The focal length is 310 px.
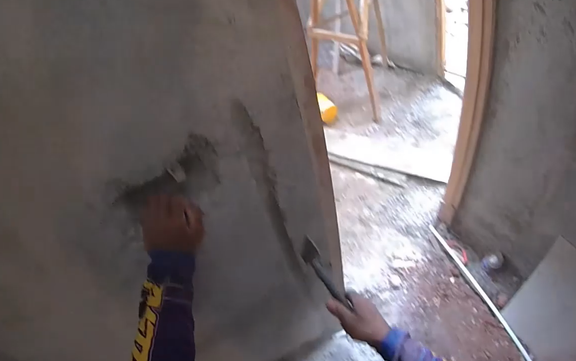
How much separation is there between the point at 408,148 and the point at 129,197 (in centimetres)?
200.9

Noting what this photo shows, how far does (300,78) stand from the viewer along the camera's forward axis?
1.541ft

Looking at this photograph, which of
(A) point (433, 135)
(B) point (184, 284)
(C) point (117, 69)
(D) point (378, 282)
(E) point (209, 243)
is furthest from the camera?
(A) point (433, 135)

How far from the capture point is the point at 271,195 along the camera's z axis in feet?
1.977

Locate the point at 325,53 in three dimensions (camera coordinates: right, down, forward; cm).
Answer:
(40.8, -127.5, 293.9)

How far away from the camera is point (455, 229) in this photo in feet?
4.875

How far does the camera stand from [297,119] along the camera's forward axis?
0.519 m

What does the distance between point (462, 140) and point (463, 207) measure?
374 millimetres

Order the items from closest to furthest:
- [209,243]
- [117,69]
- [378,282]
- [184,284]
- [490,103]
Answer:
[117,69]
[184,284]
[209,243]
[490,103]
[378,282]

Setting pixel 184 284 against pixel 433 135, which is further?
pixel 433 135

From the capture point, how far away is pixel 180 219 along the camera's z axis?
48.1 centimetres

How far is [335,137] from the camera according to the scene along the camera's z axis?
2318 mm

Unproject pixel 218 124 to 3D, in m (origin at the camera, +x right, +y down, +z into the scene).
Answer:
(-0.103, -0.082, 0.445)

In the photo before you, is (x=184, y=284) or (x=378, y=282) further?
(x=378, y=282)

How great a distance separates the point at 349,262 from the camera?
166.6 cm

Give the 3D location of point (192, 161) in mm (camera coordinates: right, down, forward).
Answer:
(-160, -30, 501)

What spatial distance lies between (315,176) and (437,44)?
232.1 centimetres

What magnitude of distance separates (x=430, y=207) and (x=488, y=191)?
0.516m

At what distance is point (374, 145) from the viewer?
7.292 feet

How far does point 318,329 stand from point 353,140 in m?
1.452

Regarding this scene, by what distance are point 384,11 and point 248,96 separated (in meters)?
2.652

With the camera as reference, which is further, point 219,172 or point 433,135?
point 433,135

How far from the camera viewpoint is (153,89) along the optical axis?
357 mm
